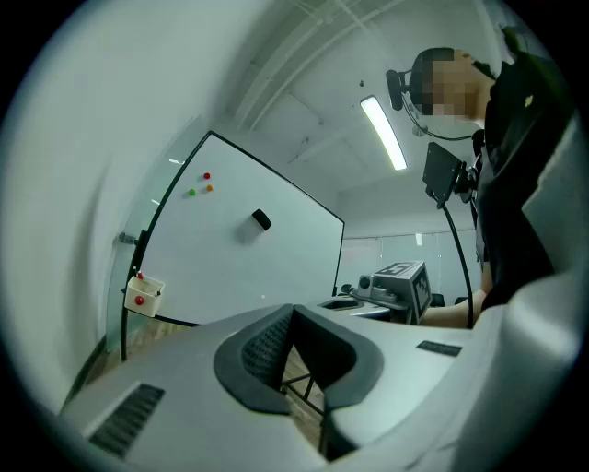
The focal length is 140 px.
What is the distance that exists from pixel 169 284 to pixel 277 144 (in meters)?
2.955

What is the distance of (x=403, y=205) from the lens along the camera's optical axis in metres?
2.507

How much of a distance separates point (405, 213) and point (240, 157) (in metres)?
3.179

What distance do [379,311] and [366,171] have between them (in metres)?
3.358

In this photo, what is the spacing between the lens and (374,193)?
3012 mm

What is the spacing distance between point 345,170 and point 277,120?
5.764ft

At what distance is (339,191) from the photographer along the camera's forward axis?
3.651 meters

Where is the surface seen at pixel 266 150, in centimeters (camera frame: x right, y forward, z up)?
(-55.6, 246.2, 166.3)

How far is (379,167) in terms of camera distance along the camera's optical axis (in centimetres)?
249.5

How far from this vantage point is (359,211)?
3.195 m

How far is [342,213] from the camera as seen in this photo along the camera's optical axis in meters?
3.500

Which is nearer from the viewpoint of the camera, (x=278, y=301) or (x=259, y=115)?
(x=278, y=301)

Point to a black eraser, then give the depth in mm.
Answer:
(261, 218), 649 mm

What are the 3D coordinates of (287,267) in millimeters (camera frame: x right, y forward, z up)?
(-40, 759, -182)

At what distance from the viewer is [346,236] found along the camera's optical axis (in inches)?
129.55

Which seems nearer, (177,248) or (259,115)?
(177,248)

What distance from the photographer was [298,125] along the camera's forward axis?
2073 mm

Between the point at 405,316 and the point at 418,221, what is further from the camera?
the point at 418,221
